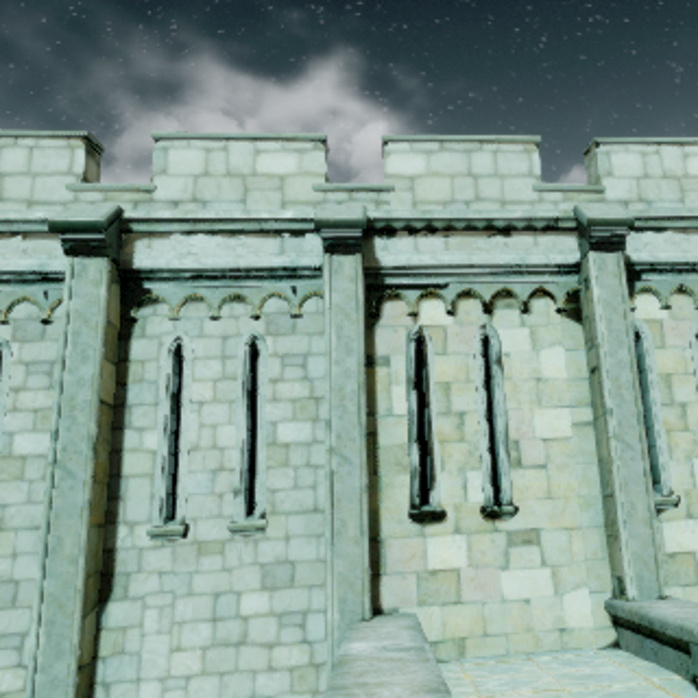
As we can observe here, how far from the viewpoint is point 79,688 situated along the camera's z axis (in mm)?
8515

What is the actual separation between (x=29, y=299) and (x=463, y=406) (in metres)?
5.91

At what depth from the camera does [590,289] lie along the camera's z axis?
9311 millimetres

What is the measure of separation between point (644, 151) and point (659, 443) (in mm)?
4460

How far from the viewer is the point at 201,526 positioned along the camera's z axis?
30.4 feet

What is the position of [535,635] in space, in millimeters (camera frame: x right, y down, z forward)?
(2389, 3616, 8622)

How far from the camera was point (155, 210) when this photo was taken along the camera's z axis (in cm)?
994

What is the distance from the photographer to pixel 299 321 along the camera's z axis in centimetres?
985

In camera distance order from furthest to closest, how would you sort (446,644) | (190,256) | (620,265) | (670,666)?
(190,256) → (620,265) → (446,644) → (670,666)

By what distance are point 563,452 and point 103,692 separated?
20.5 ft

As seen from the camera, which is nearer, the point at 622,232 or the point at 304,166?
the point at 622,232

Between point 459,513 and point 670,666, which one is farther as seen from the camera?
point 459,513

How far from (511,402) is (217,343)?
160 inches

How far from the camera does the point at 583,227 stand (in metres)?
9.45

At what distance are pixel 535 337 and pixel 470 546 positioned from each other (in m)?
3.01

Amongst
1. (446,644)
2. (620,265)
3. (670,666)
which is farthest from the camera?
(620,265)

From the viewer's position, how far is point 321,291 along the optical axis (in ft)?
32.5

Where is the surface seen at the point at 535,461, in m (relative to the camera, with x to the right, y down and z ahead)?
(2.57, 1.52, 9.23)

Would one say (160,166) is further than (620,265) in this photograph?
Yes

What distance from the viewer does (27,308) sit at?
10.1 metres

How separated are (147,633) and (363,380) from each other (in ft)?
12.8

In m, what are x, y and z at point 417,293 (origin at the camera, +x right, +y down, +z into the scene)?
(1.03, -0.80, 9.83)

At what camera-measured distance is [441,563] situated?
8.97m
